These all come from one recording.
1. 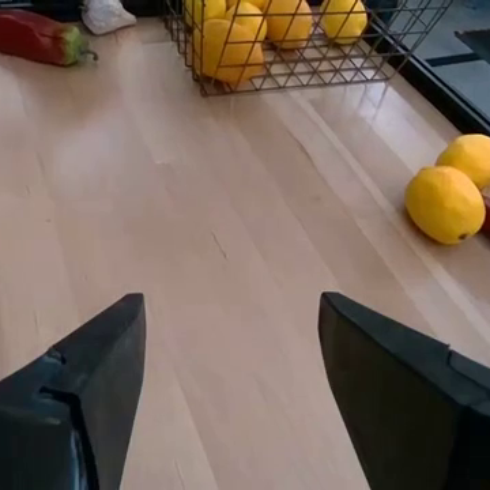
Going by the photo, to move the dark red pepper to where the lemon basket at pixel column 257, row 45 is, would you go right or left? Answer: right
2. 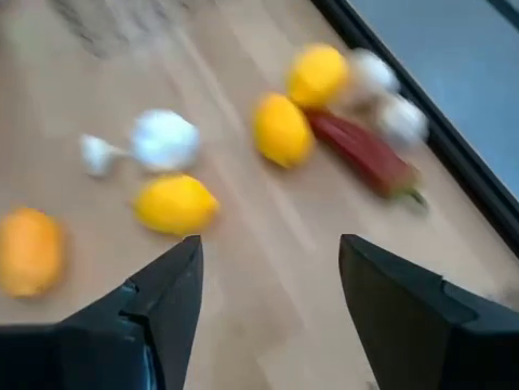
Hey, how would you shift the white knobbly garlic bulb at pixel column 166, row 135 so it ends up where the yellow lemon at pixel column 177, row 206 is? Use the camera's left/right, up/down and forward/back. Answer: 13 mm to the right, 61 mm down, 16 mm back
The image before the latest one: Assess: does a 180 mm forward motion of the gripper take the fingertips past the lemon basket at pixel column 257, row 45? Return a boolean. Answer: false
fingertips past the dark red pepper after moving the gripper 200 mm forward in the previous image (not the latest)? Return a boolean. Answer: false
